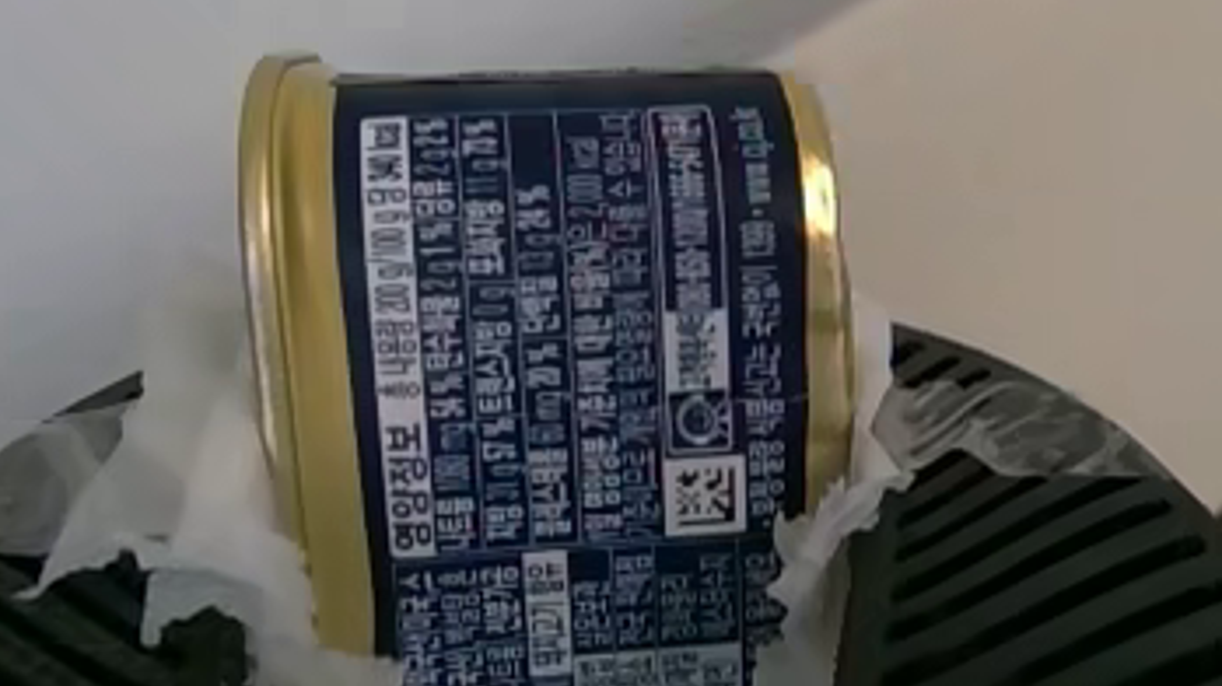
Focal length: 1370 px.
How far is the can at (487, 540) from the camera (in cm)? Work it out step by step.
Physical size ~ 3.9 cm
Edge pixels: (311, 559), (805, 506)
Size in pixels = sqrt((805 - 311)**2 + (559 - 506)**2) = 497 px
Distance = focal length * physical size / size in pixels = 1370 * 3.9 / 497 = 10.8 cm
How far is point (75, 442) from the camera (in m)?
0.107
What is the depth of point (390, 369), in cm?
10.4
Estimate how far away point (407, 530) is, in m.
0.106
